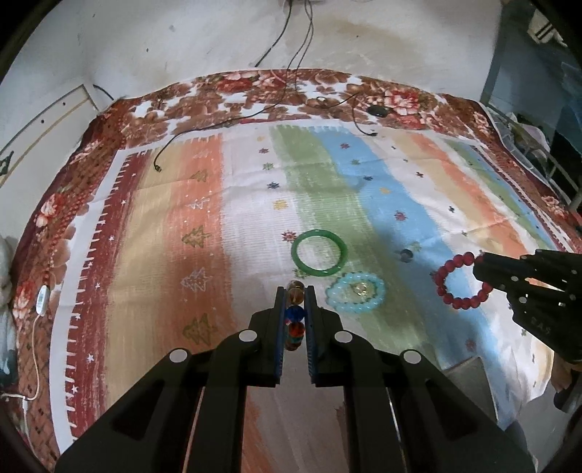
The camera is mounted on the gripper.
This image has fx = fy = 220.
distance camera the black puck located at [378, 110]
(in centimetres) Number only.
67.2
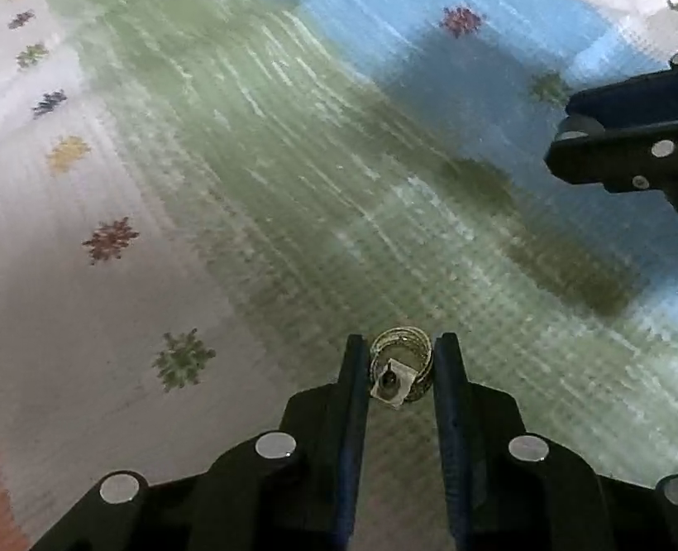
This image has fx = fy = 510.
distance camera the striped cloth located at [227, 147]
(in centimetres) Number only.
20.2
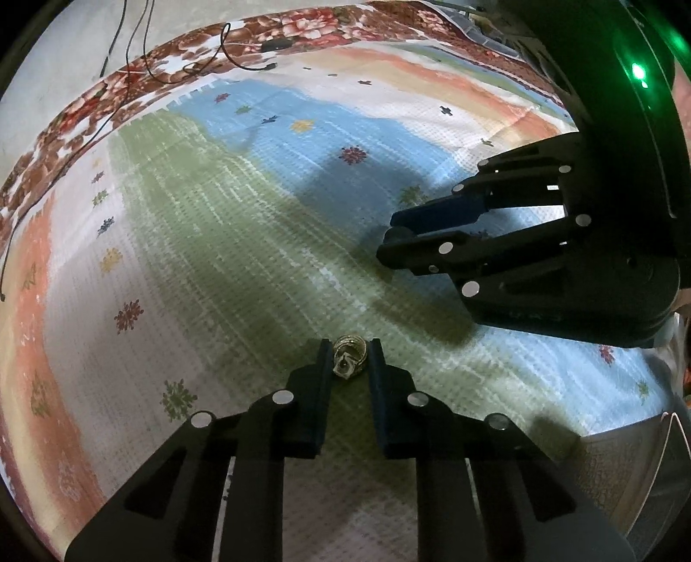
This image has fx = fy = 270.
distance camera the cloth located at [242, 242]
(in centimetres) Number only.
14.3
